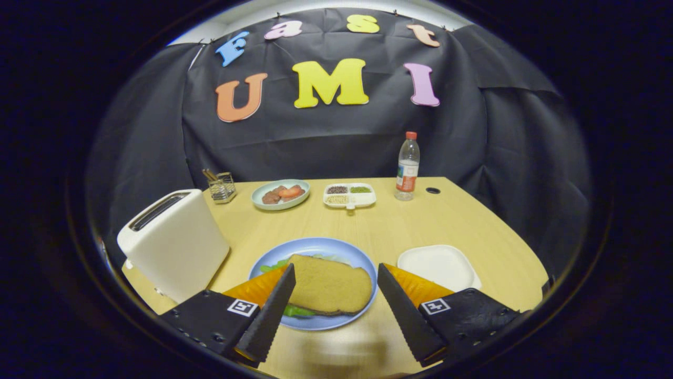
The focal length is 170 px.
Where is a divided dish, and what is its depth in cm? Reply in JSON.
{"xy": [349, 196], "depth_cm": 54.5}
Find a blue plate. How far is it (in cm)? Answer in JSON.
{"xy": [315, 248], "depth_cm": 31.9}
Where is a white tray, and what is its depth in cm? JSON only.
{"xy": [436, 264], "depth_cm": 25.8}
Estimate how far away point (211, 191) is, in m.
0.496
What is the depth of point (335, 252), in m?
0.304
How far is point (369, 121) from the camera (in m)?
0.754
